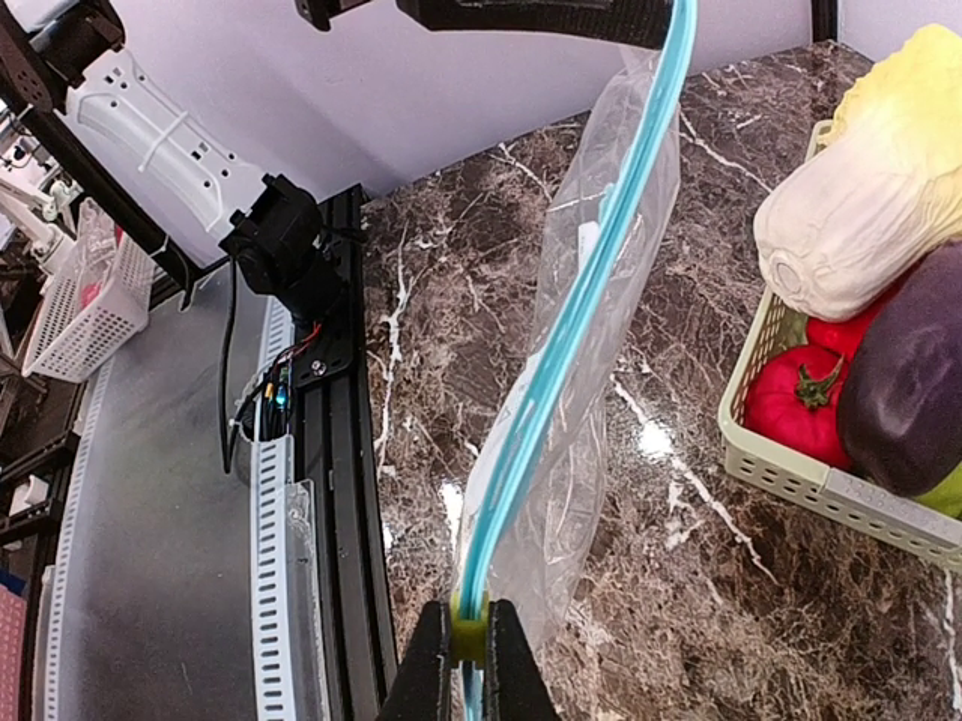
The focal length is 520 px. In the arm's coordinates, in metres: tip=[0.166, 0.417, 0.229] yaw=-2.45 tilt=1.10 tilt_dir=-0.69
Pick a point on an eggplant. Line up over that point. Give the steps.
Eggplant: at (899, 401)
Going straight down, the gripper lands at: (468, 622)
Error right in the image ≈ 0.153 m
Error up in the image ≈ 0.066 m
Image right, in the arm's axes = (cos(yaw), sin(yaw)) = (cos(-2.45), sin(-2.45)) = (-0.770, -0.638)
Image up, in the arm's axes = (-sin(yaw), cos(yaw)) = (0.638, -0.770)
Move = error right × image right + error up × image up = 0.153 × (-0.770, -0.638) + 0.066 × (0.638, -0.770) = (-0.076, -0.148) m
New position = tip + move = (0.166, 0.417) + (-0.076, -0.148) = (0.090, 0.269) m
Distance to move = √((-0.076)² + (-0.148)²) = 0.166 m
Lined up already (within 0.02 m)? 0.166 ≥ 0.02, so no
